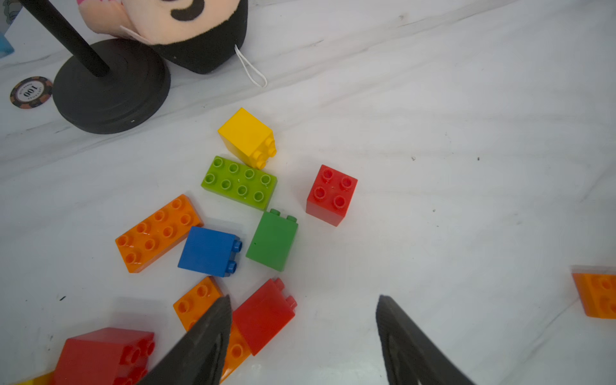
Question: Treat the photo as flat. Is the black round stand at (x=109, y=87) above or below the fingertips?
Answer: above

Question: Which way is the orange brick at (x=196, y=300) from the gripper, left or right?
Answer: left

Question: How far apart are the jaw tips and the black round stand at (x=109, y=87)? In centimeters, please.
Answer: ~27.5 cm

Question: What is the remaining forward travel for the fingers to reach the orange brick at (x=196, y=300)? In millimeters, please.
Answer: ~50 mm

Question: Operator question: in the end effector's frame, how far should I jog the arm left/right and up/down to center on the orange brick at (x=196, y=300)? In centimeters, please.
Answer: left by 8.4 cm and down by 6.0 cm

